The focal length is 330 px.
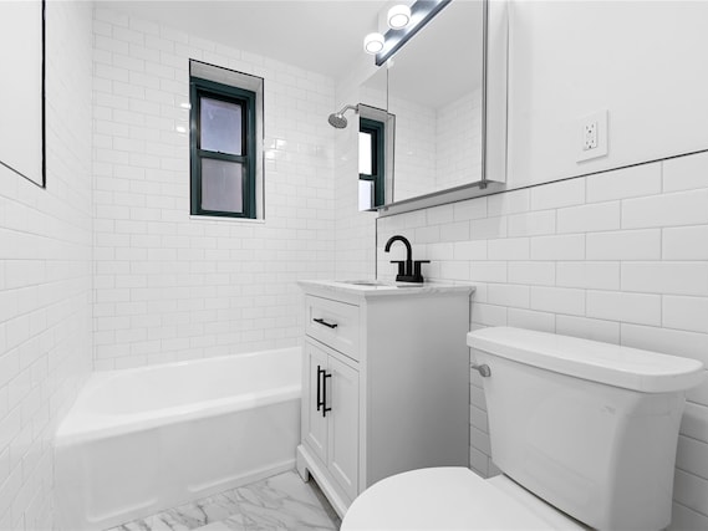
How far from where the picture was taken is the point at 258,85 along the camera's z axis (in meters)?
2.44

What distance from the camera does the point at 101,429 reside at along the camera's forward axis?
1312mm

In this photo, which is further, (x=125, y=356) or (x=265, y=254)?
(x=265, y=254)

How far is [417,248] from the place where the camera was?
1.73m

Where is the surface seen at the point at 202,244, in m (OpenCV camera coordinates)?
(-1.03, -0.14, 2.19)

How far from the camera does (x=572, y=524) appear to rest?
80 centimetres

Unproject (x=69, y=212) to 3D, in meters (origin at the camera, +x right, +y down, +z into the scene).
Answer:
(-1.25, -0.24, 1.39)

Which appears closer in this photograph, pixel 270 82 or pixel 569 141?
pixel 569 141

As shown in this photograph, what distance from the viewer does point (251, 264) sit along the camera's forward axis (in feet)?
7.75

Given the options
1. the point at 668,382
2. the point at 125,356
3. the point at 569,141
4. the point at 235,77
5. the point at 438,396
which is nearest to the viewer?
the point at 668,382

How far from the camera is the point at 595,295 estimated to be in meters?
1.03

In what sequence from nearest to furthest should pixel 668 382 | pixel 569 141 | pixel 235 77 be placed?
pixel 668 382 → pixel 569 141 → pixel 235 77

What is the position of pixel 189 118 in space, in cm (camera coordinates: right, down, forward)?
(-110, -98, 216)

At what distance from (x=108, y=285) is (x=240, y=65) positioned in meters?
1.70

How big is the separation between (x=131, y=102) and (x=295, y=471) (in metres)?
2.32

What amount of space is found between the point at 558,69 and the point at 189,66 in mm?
2128

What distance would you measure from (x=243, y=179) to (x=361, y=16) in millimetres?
1316

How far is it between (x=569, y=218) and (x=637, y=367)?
531 mm

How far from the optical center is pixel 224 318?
7.46 ft

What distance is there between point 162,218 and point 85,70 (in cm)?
84

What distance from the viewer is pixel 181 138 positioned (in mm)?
2092

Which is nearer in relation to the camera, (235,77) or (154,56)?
(154,56)

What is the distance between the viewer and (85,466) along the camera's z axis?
4.20 ft
